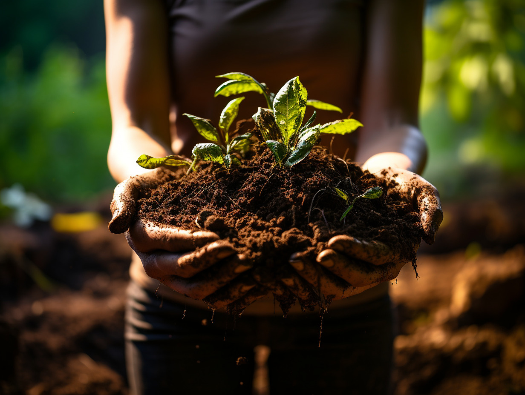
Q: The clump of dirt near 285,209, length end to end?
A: 8.8 in
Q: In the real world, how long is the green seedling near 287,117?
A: 4.9 in
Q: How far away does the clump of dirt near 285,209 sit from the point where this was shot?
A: 15.4 in
